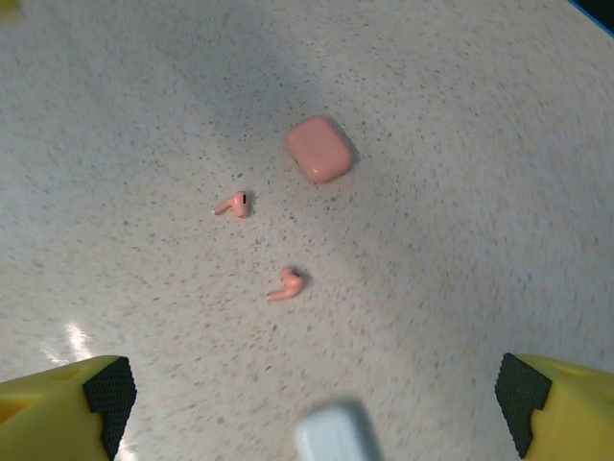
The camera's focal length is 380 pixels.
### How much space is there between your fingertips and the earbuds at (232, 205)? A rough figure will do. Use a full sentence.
The earbuds at (232, 205) is located 24 cm from the end effector's fingertips.

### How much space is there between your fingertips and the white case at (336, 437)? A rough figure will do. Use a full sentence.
The white case at (336, 437) is located 18 cm from the end effector's fingertips.

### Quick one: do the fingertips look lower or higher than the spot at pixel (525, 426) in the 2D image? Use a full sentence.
In the 2D image, the fingertips appear higher than the spot at pixel (525, 426).

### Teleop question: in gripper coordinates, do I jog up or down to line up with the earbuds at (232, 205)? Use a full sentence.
In the gripper frame, pointing straight at the earbuds at (232, 205) requires the gripper to move down.

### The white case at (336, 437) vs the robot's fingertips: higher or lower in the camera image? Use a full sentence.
The white case at (336, 437) is lower in the camera image.

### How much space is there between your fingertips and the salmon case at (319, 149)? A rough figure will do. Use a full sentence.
The salmon case at (319, 149) is located 25 cm from the end effector's fingertips.

